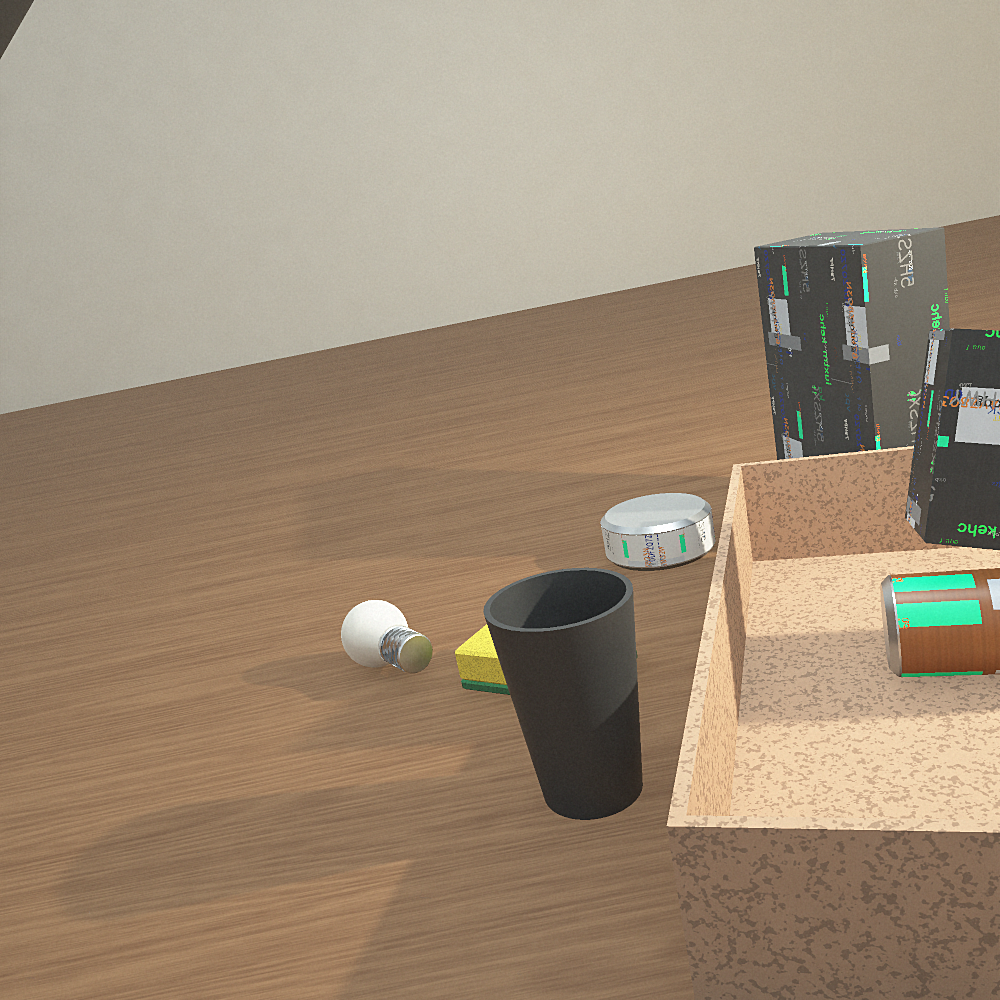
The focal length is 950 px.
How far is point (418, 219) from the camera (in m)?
2.721
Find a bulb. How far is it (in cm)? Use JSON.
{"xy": [384, 638], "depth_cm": 60.0}
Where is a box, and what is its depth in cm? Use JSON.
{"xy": [849, 336], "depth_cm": 64.2}
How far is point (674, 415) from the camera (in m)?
1.165
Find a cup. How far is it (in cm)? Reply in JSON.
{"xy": [574, 685], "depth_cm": 40.8}
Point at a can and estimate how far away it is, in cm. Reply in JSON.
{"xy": [658, 531], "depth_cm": 69.1}
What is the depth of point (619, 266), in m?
2.791
